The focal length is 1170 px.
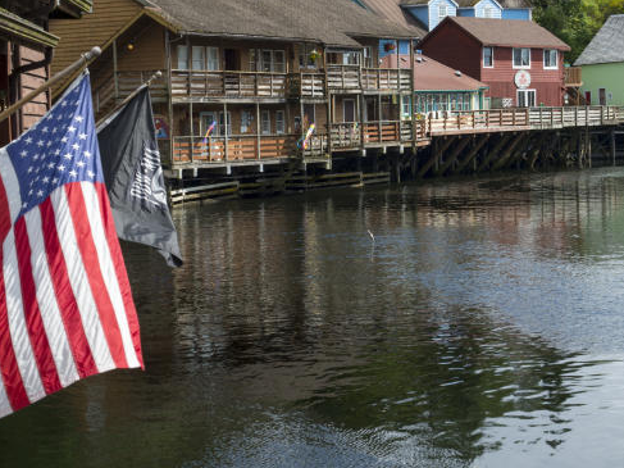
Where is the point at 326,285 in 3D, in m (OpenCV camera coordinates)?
(0.31, 1.11, 25.65)

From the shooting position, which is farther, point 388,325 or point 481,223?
point 481,223

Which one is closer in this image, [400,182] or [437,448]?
[437,448]

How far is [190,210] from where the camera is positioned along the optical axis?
44.1 meters

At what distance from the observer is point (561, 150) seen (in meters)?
72.9

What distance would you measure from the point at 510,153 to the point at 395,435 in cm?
5602

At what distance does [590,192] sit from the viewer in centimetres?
4990

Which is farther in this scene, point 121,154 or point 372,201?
point 372,201

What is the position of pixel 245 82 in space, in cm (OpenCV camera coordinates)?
(-292, -663, 5124)

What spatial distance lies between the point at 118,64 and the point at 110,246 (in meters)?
42.7

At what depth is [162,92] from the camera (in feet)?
152

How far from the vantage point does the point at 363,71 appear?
58.4 meters

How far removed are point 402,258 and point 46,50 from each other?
13949mm

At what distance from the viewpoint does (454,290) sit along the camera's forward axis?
2463 cm

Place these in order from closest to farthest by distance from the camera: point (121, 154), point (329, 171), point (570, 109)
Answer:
point (121, 154)
point (329, 171)
point (570, 109)

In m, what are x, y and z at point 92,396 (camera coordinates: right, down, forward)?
(-2.96, 2.20, 16.10)

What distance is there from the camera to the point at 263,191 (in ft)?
168

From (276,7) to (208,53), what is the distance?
772 centimetres

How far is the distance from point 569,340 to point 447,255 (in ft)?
36.6

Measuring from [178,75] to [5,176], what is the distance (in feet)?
134

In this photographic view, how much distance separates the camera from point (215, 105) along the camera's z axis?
2001 inches

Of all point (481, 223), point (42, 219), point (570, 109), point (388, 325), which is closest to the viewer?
point (42, 219)

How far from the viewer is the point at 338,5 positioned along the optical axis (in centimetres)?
6398
